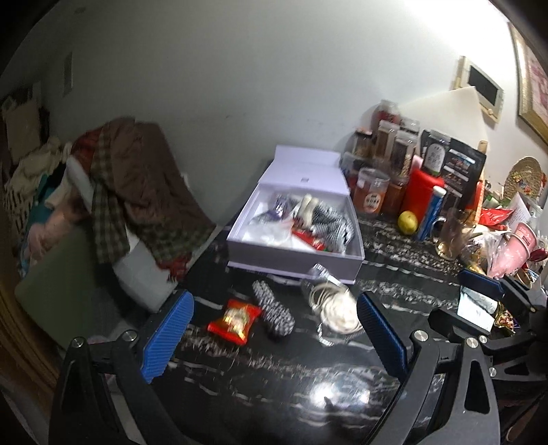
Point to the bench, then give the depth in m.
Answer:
(260, 383), 0.204 m

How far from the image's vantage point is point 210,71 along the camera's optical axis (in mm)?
602

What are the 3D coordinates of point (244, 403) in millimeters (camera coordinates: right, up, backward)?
(-33, -199, -181)

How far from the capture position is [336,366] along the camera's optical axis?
0.730 feet

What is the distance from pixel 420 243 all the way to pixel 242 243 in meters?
0.435

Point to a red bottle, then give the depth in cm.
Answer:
[423, 190], 42.0 cm

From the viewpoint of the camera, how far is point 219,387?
195mm

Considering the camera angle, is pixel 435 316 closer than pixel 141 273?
Yes

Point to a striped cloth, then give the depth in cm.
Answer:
[329, 224], 38.8 cm

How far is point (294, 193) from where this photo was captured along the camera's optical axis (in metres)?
0.502

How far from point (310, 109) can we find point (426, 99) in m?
0.404

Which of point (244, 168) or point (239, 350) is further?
point (244, 168)

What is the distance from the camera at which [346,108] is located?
0.571 meters

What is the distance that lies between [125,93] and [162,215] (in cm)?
74.3

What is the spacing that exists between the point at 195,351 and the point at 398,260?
16.26 inches

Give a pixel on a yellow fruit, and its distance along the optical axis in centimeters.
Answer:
[408, 221], 43.6 centimeters

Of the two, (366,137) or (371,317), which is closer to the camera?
(371,317)

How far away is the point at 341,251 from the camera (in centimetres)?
36.0

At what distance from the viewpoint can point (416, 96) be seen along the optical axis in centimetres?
45.1

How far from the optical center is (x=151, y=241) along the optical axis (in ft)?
2.359

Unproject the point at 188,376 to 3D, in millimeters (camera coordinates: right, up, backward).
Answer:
(-105, -181, -200)

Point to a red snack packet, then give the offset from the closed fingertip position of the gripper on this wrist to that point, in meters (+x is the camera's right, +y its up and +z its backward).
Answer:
[235, 321], offset (-0.046, -0.076, -0.110)

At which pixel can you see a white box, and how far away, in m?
(291, 258), 0.330 m
